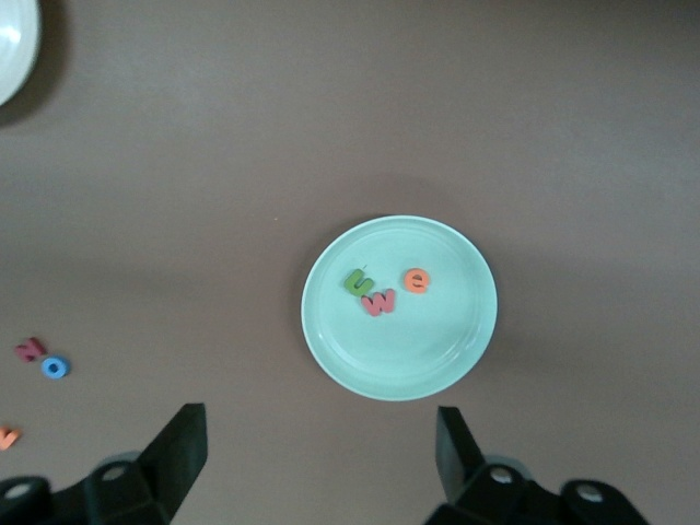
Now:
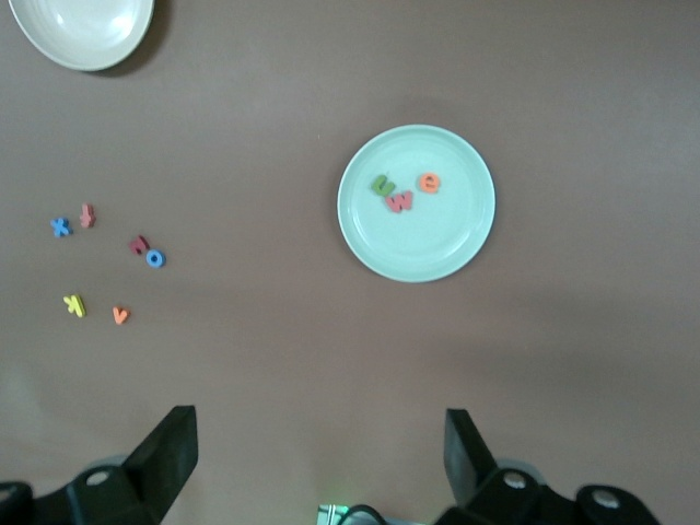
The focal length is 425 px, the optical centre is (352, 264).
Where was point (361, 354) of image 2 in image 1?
[329, 478]
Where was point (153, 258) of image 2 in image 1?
[52, 367]
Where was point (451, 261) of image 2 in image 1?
[442, 375]
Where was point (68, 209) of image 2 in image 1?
out of view
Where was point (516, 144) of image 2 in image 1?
[522, 236]
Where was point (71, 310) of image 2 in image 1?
out of view
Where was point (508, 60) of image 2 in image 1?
[515, 136]
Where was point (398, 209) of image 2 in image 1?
[377, 311]
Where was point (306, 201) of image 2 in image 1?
[260, 299]
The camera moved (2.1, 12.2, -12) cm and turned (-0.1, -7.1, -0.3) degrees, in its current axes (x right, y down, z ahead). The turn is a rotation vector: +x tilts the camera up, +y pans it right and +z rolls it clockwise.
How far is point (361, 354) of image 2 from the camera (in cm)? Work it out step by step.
Same point in image 1: (329, 478)
Lens distortion: small
With the camera's turn undone = (329, 478) rotated by (0.1, 7.1, 0.3) degrees = (381, 477)
Shift in y = 477 - 354 = 123 px
Pixels from centre = 477 - 264 = 213 px
Depth = (focal length × move down - pixels from centre × move ahead) / shift = (425 × 12.2 - 213 × (-12)) / 123 = (5185 - (-2556)) / 123 = 7741 / 123 = 62.9 cm
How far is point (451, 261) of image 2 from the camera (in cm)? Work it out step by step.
Same point in image 1: (442, 375)
Lens distortion: small
With the camera's turn undone = (442, 375) rotated by (0.1, 7.1, 0.3) degrees = (498, 379)
Shift in y = 379 - 261 = 118 px
Pixels from centre = 379 - 264 = 115 px
Depth = (focal length × move down - pixels from centre × move ahead) / shift = (425 × 12.2 - 115 × (-12)) / 118 = (5185 - (-1380)) / 118 = 6565 / 118 = 55.6 cm
